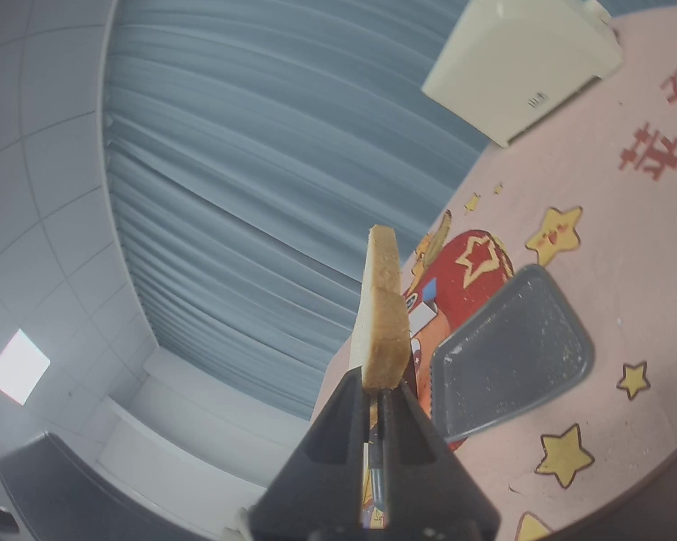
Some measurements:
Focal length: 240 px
<question>Could you estimate how far pixel (375,389) is from the camera? No need to be exact.</question>
<answer>8 cm</answer>
<question>Could you estimate how far the bread near (382,317) is from the camera? No need to be exact.</question>
<answer>7 cm</answer>
<question>Could you estimate how far the tray near (508,352) is from the camera? No need to be exact.</question>
<answer>17 cm</answer>
<question>Could you estimate how far pixel (384,391) is from the camera? No need to be exact.</question>
<answer>8 cm</answer>
<question>Could you estimate how far pixel (519,361) is from the camera? No need to be exact.</question>
<answer>15 cm</answer>
<question>Could you estimate how far pixel (474,340) is from the camera? No need to be exact.</question>
<answer>21 cm</answer>
<question>Determine the distance from the bread near (382,317) to pixel (403,166). No need to be exact.</question>
<answer>90 cm</answer>
